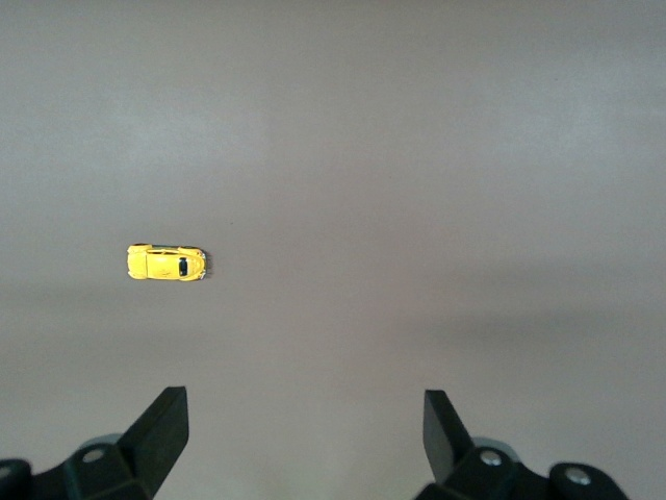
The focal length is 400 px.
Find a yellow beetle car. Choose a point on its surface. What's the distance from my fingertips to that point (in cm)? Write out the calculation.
Where the fingertips would meet: pixel (309, 398), depth ≈ 16.4 cm
Yellow beetle car: pixel (149, 260), depth ≈ 53.6 cm
Ahead = object depth − fingertip depth = 53.6 − 16.4 = 37.2 cm
Right of the fingertips ≈ -23.8 cm
Down from the fingertips ≈ -4.7 cm
Total distance = √(ahead² + right² + down²) = √(37.2² + (-23.8)² + (-4.7)²) = 44.4 cm
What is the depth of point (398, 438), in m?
0.598
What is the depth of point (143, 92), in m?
0.527
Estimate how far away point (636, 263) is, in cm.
54.2
